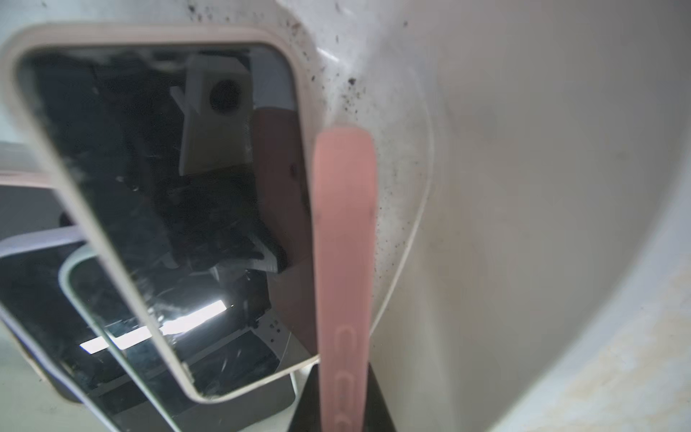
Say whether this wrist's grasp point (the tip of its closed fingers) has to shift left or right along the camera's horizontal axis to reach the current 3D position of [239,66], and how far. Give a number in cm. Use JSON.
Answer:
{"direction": "left", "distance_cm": 3.3}

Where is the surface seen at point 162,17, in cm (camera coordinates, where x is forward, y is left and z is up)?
(7.2, 5.3, 5.8)

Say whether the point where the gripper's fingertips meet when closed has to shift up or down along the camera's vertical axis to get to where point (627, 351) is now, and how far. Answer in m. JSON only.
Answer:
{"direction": "down", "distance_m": 0.038}

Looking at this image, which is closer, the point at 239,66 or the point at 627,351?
the point at 239,66

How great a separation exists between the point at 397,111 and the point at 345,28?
0.031 m

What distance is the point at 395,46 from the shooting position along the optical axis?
8.3 centimetres

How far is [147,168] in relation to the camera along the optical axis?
3.05 inches

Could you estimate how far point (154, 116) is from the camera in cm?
7.3

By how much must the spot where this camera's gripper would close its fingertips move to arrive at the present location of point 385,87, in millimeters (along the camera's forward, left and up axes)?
(-5, -16, 99)

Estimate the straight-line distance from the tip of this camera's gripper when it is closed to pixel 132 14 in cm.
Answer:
12.7

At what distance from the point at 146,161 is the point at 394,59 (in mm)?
88

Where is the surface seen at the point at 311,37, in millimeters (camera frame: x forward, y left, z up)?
(81, 10, 59)

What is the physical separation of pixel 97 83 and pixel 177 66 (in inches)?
0.83

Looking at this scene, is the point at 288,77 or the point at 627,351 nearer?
the point at 288,77

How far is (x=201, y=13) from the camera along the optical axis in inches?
2.91

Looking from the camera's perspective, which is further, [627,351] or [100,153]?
[627,351]

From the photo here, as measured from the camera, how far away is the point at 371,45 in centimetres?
8.3

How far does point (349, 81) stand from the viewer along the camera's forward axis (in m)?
0.089

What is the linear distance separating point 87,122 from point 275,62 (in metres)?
0.056

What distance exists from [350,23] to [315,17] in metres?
0.011

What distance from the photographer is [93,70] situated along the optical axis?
6.7 centimetres

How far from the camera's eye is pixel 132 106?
7.1 cm

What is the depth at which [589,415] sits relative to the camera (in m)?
0.231

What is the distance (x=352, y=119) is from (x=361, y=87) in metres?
0.011

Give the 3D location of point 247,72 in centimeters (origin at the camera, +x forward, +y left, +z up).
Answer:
(8.0, 3.1, 4.7)
